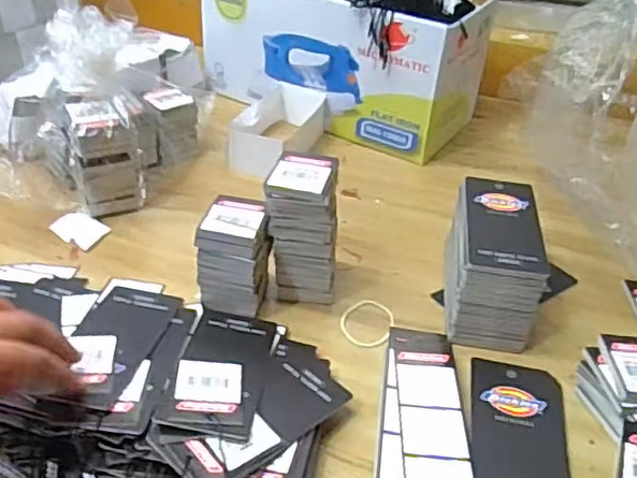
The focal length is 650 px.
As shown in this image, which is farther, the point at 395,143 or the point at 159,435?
the point at 395,143

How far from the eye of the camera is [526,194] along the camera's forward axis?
0.47 meters

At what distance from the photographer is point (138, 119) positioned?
22.16 inches

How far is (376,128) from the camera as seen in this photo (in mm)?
629

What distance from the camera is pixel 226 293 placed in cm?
41.6

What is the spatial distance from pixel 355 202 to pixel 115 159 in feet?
0.66

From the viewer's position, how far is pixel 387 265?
1.634 feet

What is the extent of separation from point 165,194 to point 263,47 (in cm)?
20.0

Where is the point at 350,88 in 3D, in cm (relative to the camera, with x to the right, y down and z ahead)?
(3.1, -14.4, 61.9)

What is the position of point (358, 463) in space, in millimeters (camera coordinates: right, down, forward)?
(21, 122, 355)

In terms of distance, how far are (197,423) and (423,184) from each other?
347mm

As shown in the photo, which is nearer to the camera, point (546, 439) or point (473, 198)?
point (546, 439)

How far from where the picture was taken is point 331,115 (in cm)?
64.6

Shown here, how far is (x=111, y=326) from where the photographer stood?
0.39 m

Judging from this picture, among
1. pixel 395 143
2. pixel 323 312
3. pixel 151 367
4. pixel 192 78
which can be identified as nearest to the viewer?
pixel 151 367

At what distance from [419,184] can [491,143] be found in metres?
0.12

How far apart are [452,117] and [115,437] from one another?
0.45 metres

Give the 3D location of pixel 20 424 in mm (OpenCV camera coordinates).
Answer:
(-155, 97, 337)

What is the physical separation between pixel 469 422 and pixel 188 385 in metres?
0.16

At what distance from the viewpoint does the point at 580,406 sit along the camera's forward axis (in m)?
0.40

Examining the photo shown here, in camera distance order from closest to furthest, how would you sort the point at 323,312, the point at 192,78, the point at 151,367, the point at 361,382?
the point at 151,367, the point at 361,382, the point at 323,312, the point at 192,78

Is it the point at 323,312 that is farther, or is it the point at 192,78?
the point at 192,78

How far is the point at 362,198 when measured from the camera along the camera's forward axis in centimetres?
57.4
